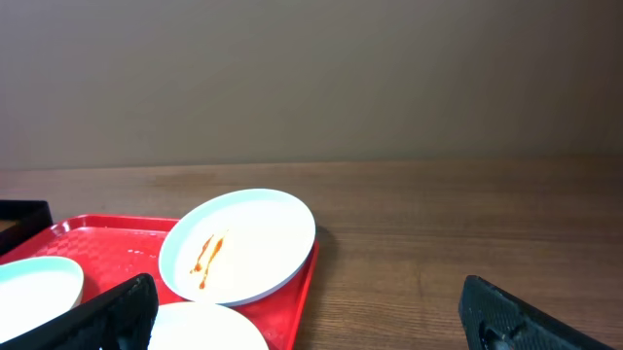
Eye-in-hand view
**Question:** Which has more distance from the camera: the surface at (389, 186) or the surface at (400, 290)?
**Answer:** surface at (389, 186)

**Question:** If I'm looking through this camera, how far away is the surface at (330, 111)? Give it in mm.
**Answer:** 587

**Question:** Hey, which is nearer the camera, the surface at (489, 153) or the surface at (490, 292)?
**Answer:** surface at (490, 292)

**Question:** How far is the surface at (188, 25) from where the picture was taken? Give it in mm.
**Answer:** 546

**Question:** i need the depth for the surface at (429, 177)
Give it in mm.
**Answer:** 538

